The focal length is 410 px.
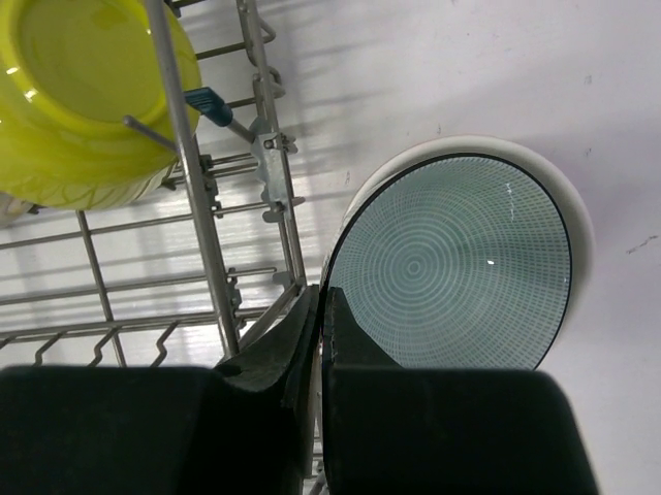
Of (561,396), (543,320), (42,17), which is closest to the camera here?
(561,396)

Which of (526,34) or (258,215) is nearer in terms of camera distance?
(526,34)

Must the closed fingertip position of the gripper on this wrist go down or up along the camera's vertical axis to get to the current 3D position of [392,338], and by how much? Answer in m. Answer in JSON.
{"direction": "down", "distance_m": 0.022}

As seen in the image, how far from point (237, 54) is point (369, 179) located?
11.5 cm

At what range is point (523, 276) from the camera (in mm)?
172

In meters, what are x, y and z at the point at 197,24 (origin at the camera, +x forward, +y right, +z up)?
(0.255, -0.089, 0.140)

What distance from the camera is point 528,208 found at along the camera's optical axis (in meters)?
0.16

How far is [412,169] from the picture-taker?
0.15m

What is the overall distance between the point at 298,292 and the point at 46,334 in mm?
237

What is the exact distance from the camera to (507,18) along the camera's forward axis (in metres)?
0.23

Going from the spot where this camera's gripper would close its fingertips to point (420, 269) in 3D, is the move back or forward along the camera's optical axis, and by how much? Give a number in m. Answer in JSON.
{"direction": "forward", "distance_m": 0.027}

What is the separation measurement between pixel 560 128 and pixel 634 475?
0.763 ft

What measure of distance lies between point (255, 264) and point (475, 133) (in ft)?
0.54

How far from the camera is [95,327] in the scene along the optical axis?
0.961ft

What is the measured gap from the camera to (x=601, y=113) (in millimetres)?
228

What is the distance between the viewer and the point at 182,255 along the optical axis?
0.29 metres

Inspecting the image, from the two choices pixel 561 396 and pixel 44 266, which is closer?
pixel 561 396

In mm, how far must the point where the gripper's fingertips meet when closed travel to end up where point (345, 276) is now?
14

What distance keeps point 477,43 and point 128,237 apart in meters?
0.26

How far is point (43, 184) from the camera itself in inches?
6.44

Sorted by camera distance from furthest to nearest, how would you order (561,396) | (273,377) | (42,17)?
(42,17)
(273,377)
(561,396)

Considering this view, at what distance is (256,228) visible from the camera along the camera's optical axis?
27.5 cm

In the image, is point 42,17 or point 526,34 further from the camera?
point 526,34

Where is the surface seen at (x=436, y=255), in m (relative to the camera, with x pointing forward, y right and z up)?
(0.174, 0.042, -0.004)

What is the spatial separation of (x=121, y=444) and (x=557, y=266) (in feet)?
0.56

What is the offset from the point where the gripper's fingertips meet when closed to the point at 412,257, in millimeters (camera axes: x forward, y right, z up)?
(24, 37, 13)

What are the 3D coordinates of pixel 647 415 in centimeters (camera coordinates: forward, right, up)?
(25.7, 19.7, -10.9)
